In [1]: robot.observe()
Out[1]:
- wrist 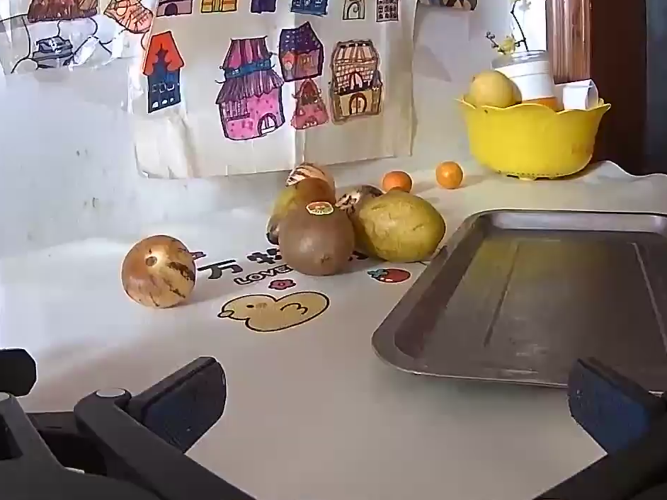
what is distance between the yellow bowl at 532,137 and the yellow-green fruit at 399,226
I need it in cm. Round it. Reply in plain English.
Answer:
Going straight from the yellow bowl at 532,137 to the yellow-green fruit at 399,226 covers 31 centimetres.
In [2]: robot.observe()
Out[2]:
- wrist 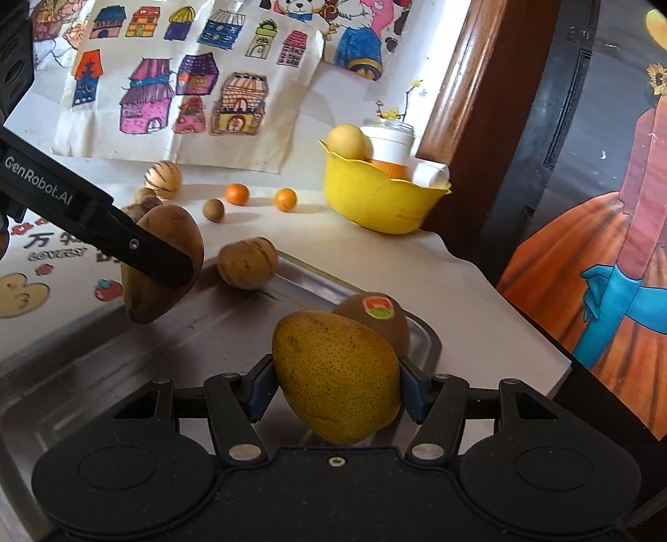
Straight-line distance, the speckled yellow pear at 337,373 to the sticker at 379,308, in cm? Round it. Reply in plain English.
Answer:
The actual distance between the speckled yellow pear at 337,373 and the sticker at 379,308 is close to 9 centimetres.
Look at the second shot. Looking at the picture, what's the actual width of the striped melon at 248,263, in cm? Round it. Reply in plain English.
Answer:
For the striped melon at 248,263, the width is 5 centimetres.
